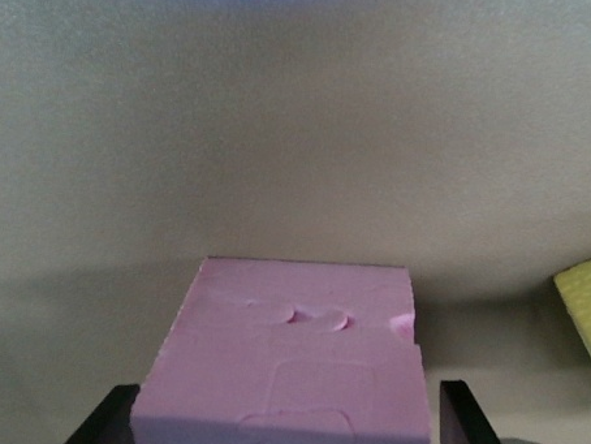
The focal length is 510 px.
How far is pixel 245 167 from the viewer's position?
139 millimetres

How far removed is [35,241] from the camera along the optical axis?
0.160 meters

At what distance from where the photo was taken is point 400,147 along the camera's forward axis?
13.1 centimetres

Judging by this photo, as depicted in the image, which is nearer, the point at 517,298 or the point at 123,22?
the point at 123,22

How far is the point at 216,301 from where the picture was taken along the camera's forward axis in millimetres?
139

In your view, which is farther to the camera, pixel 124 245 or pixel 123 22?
pixel 124 245

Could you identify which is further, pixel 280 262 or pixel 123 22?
pixel 280 262

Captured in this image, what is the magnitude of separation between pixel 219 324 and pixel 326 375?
32 millimetres

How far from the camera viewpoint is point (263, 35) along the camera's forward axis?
0.396ft

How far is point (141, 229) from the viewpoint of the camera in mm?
153

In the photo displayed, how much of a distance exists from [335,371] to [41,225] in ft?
0.329

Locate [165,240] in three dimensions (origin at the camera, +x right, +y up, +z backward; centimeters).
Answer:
(-3.9, -0.5, -15.4)

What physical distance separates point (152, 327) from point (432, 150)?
0.353ft

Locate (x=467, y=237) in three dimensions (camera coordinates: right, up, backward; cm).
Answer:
(4.9, -0.4, -14.2)

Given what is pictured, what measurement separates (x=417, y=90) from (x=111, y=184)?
8.9cm

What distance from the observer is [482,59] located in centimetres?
11.7

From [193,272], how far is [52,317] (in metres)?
0.055

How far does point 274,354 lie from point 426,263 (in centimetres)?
5.4

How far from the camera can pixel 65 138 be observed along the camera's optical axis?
0.141 m

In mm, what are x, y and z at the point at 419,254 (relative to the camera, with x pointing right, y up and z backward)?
(37, -10, -146)

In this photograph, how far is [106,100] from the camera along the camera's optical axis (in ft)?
0.440
